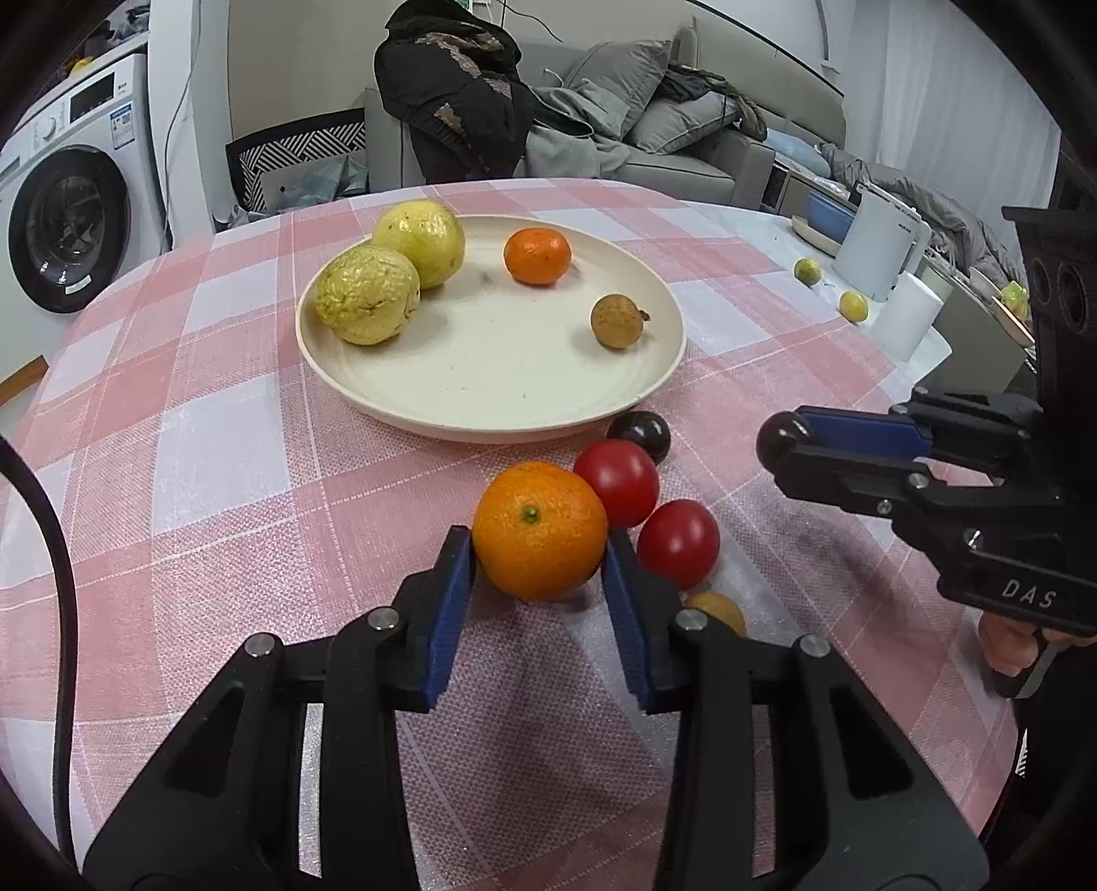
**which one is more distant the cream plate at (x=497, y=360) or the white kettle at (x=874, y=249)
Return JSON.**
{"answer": "white kettle"}

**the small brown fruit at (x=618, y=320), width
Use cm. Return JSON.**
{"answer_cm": 2.7}

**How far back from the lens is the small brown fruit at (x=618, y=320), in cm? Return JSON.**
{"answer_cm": 20.0}

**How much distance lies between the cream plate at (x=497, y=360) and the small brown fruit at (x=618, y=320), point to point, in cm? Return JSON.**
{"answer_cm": 6.3}

